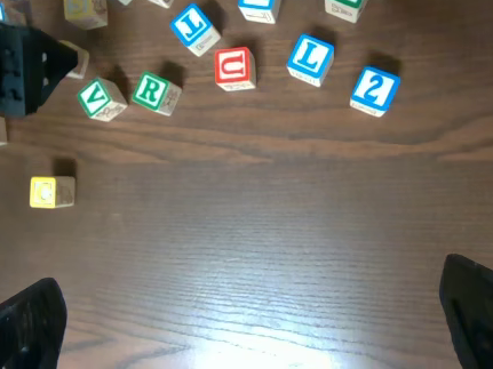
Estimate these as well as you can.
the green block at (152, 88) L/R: Left.
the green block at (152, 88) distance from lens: 0.34 m.
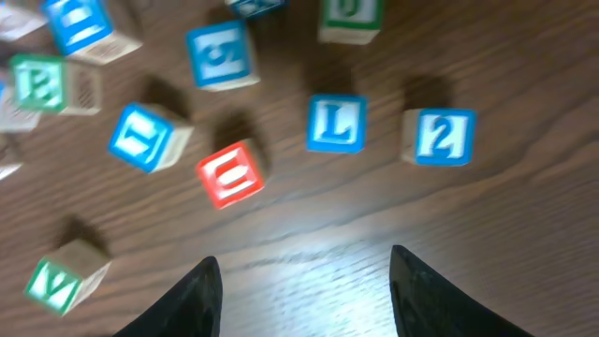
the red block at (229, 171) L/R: Left.
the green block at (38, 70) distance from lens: 0.17 m.
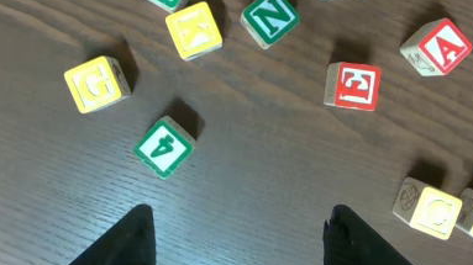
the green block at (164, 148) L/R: Left.
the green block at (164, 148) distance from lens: 0.27 m.
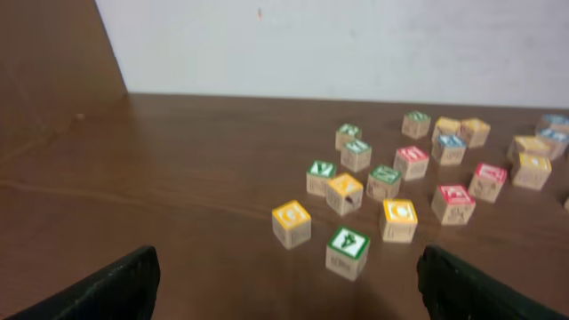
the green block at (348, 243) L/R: Right.
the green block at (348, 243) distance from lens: 0.26 m.
